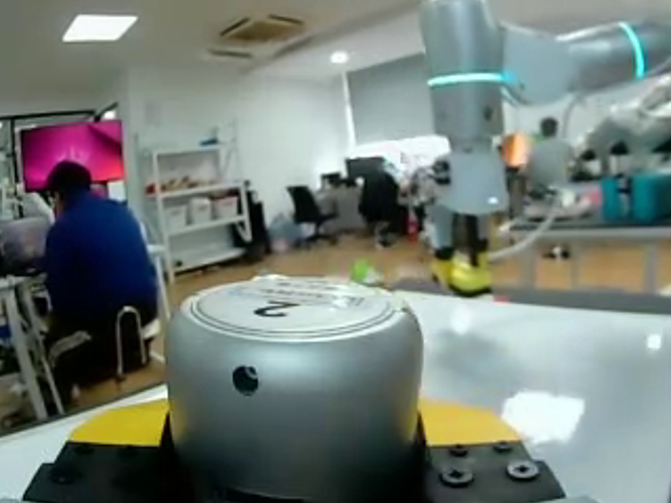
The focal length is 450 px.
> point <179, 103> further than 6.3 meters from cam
no
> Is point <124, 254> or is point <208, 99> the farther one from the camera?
point <208, 99>
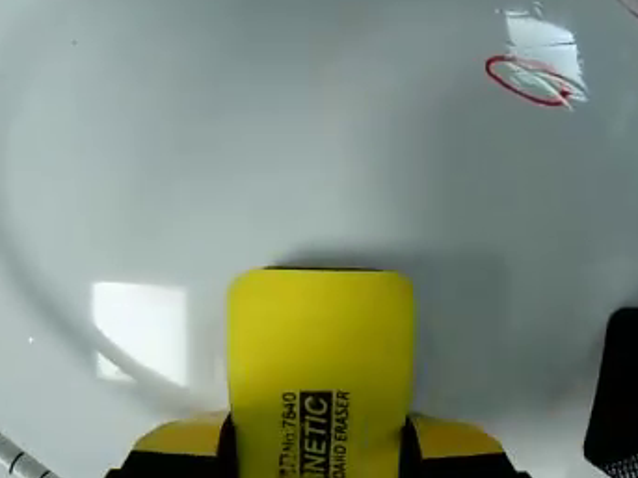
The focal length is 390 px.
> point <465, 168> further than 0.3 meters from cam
no
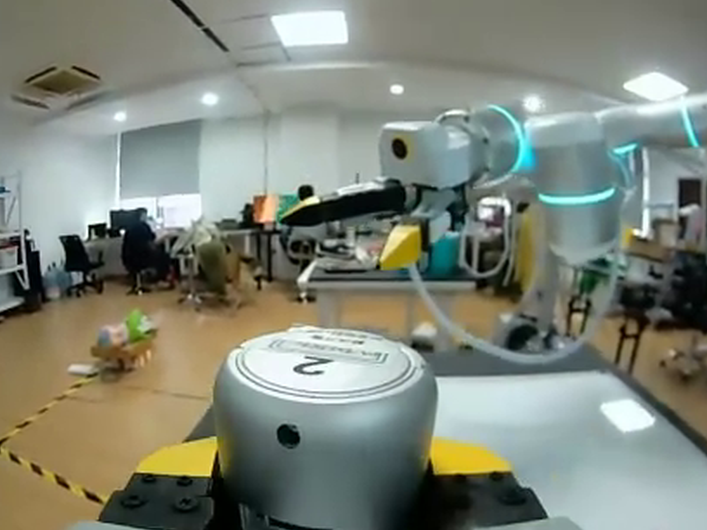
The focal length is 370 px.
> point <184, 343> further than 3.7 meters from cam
no
